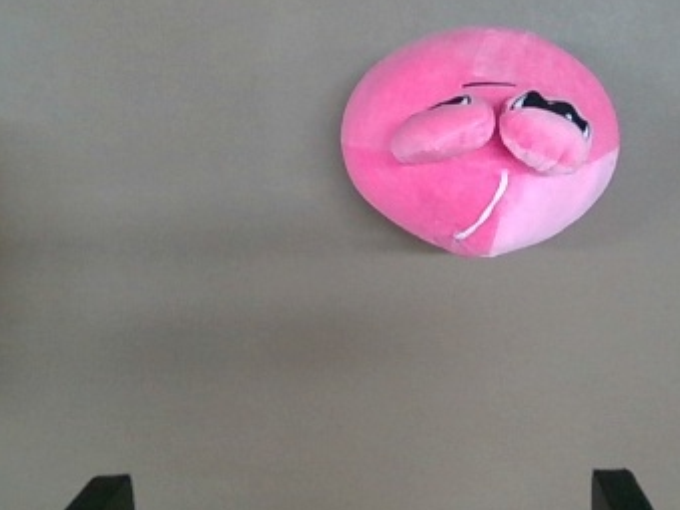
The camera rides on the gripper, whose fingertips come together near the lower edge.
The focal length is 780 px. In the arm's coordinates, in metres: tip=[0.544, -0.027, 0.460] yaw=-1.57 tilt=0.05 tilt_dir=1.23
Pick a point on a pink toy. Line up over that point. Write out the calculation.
Pink toy: pixel (480, 139)
Where the gripper would land: (418, 238)
Gap right in the picture ≈ 0.039 m
Gap up in the picture ≈ 0.067 m
Picture right, in the arm's axes = (cos(yaw), sin(yaw)) = (cos(-1.57), sin(-1.57)) = (0.001, -1.000)
Picture up, in the arm's axes = (-sin(yaw), cos(yaw)) = (1.000, 0.001)
Move = gap right · picture right + gap up · picture up = 0.039 · (0.001, -1.000) + 0.067 · (1.000, 0.001) = (0.067, -0.039) m
Target = tip + move = (0.544, -0.027) + (0.067, -0.039) = (0.611, -0.066) m
Length of the move = √(0.067² + (-0.039)²) = 0.078 m
Lined up before the move (within 0.02 m)? 0.078 ≥ 0.02, so no
